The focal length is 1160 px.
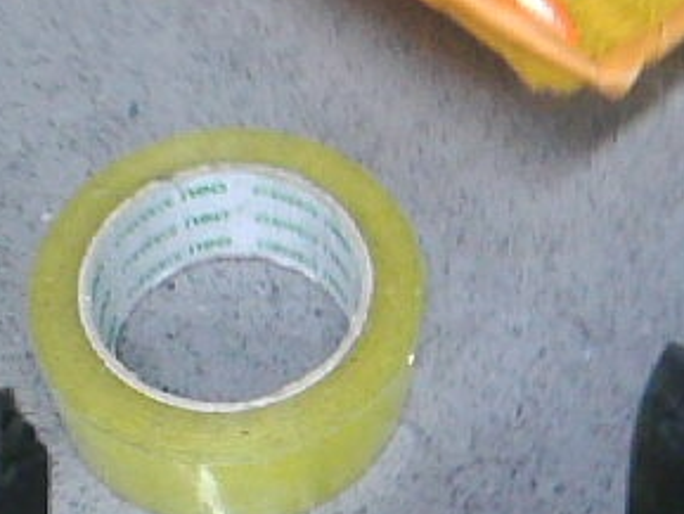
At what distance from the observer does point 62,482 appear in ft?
1.129

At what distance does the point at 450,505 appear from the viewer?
34.1 cm

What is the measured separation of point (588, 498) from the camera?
0.342 m

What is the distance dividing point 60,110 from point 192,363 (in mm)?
116

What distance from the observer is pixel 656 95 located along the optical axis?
0.427m

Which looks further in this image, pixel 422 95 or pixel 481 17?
pixel 422 95

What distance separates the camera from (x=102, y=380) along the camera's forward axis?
1.015ft

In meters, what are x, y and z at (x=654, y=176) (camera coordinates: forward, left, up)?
(0.408, -0.110, 0.028)

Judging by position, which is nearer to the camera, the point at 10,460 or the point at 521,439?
the point at 10,460

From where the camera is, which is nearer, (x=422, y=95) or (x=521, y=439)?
(x=521, y=439)

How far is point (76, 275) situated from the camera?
0.327 m

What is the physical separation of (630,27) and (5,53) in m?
0.236

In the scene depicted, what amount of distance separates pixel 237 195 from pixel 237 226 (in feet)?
0.058

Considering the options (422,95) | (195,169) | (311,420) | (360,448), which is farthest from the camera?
(422,95)

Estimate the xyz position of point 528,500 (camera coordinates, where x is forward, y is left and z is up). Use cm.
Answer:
(34.2, -5.5, -7.1)

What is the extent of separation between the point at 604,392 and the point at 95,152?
19.2cm

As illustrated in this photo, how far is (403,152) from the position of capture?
41.2 centimetres

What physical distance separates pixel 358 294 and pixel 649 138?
0.453 feet

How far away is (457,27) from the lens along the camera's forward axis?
44.5 centimetres

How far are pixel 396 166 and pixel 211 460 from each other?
149 mm

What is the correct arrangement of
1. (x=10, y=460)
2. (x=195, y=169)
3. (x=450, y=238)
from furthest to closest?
(x=450, y=238)
(x=195, y=169)
(x=10, y=460)

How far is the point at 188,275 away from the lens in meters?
0.384

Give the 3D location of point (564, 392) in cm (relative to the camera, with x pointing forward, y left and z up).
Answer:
(36.1, -6.9, -4.2)
